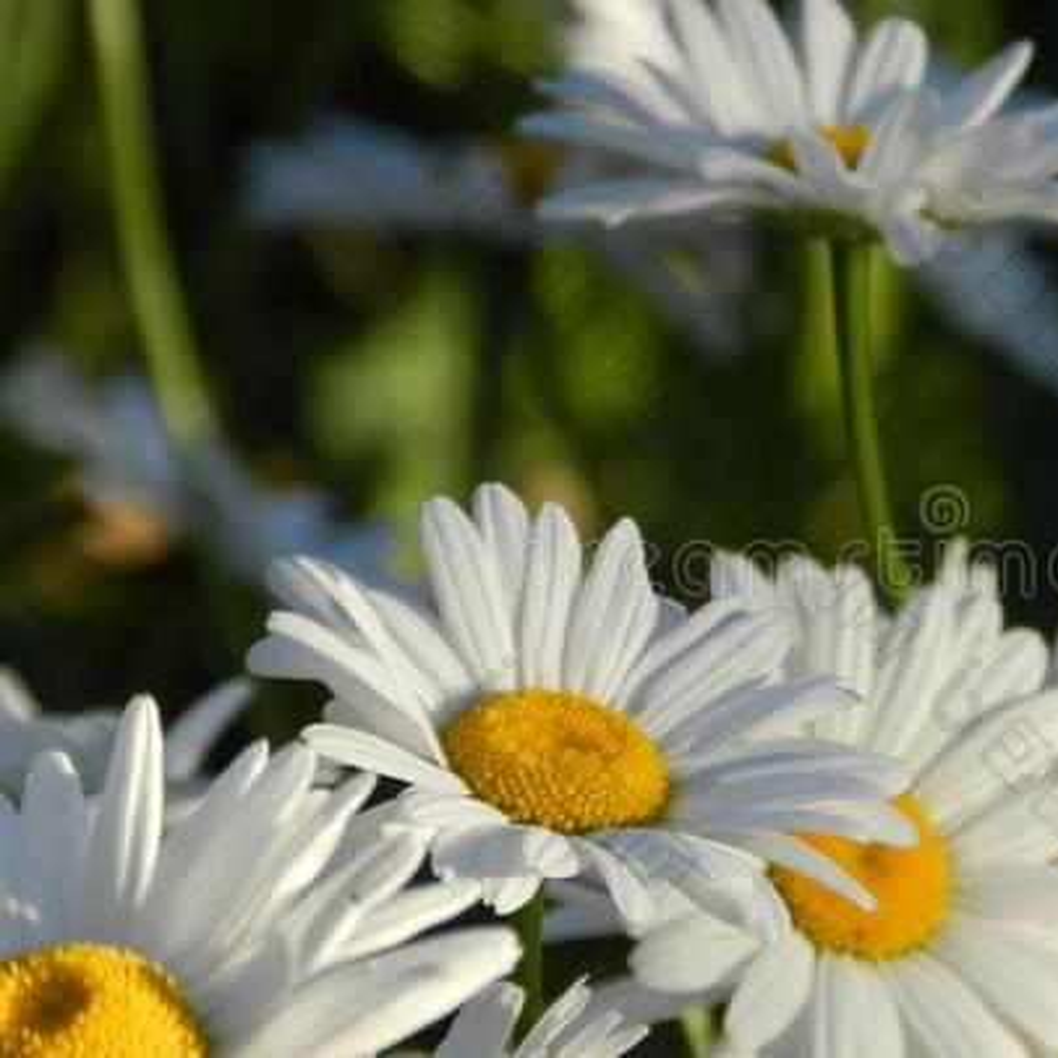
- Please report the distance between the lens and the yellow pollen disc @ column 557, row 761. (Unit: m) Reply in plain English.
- The range from the camera to the yellow pollen disc @ column 557, row 761 is 0.394 m.
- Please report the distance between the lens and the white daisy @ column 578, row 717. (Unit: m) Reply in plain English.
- The range from the camera to the white daisy @ column 578, row 717 is 0.407 m.
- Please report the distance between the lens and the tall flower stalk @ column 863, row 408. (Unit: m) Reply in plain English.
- The range from the camera to the tall flower stalk @ column 863, row 408 is 0.468 m.
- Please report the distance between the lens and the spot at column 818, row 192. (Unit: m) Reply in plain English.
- The range from the camera to the spot at column 818, row 192 is 0.463 m.
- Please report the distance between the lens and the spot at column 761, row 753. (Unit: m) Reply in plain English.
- The range from the camera to the spot at column 761, row 753 is 0.399 m.
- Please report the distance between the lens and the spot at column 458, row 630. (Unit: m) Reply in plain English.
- The range from the camera to the spot at column 458, row 630 is 0.413 m.
